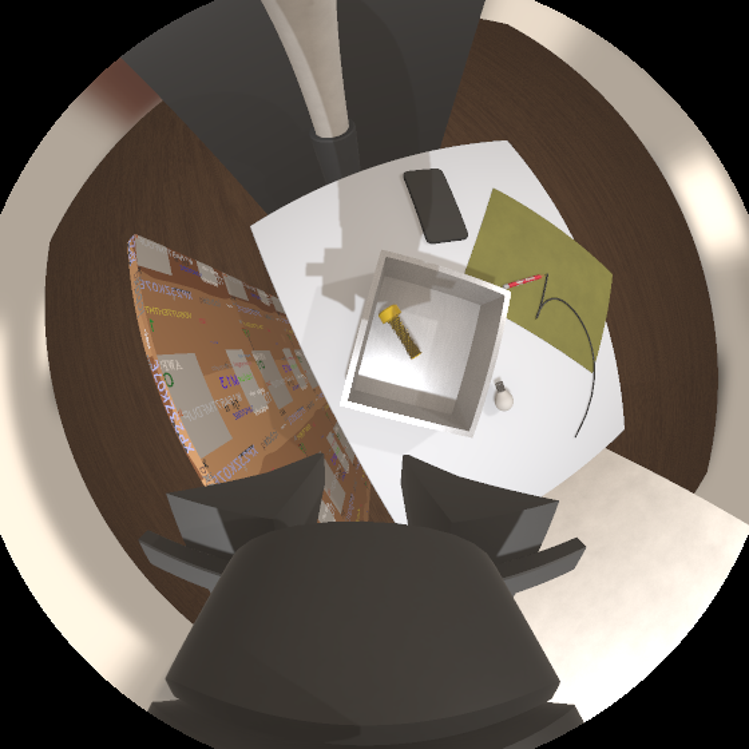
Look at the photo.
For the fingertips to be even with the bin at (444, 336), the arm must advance 10.3 in.
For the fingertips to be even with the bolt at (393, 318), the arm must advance 9.6 in.
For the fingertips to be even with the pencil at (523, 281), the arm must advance 9.9 in.
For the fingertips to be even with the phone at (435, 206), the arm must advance 10.2 in.
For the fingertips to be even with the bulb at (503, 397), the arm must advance 9.2 in.
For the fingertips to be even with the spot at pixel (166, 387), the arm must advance 4.8 in.
